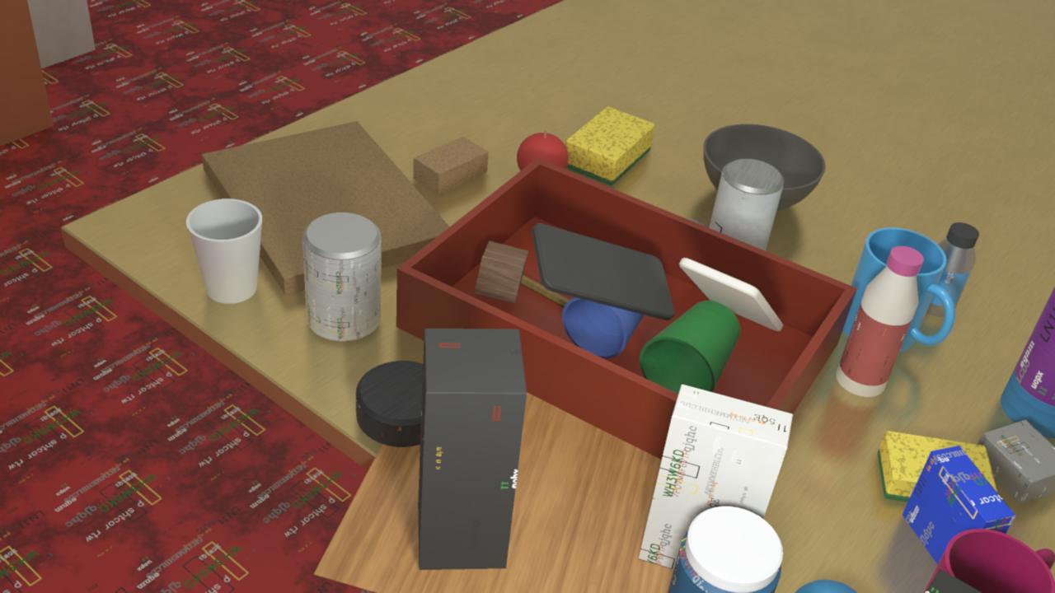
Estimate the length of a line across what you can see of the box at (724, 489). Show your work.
Actual size ≈ 8.4 cm
Opposite edges: (659, 472), (768, 501)
Size in pixels = √((768 - 659)² + (501 - 472)²) = 113 px
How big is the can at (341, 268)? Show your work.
Actual size ≈ 12.6 cm
Opposite edges: (341, 212), (341, 341)
Size in pixels = 341 - 212 = 129 px
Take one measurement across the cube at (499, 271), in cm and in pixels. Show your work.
Actual size ≈ 4.5 cm
Opposite edges: (479, 266), (522, 277)
Size in pixels = √((522 - 479)² + (277 - 266)²) = 44 px
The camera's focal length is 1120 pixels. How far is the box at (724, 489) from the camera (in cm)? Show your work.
Distance = focal length · actual size / size in pixels = 1120 · 8.4 / 113 = 83.3 cm
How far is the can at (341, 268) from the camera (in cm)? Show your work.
Distance = focal length · actual size / size in pixels = 1120 · 12.6 / 129 = 109.4 cm
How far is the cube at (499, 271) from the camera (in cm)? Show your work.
Distance = focal length · actual size / size in pixels = 1120 · 4.5 / 44 = 114.5 cm
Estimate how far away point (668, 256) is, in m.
1.220
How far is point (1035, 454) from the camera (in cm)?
102.2
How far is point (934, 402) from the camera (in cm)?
111.3
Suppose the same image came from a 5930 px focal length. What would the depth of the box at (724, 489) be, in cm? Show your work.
Distance = focal length · actual size / size in pixels = 5930 · 8.4 / 113 = 440.8 cm
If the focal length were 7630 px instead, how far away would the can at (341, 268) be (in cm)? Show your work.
Distance = focal length · actual size / size in pixels = 7630 · 12.6 / 129 = 745.3 cm
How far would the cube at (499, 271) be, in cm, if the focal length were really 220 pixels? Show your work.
Distance = focal length · actual size / size in pixels = 220 · 4.5 / 44 = 22.5 cm
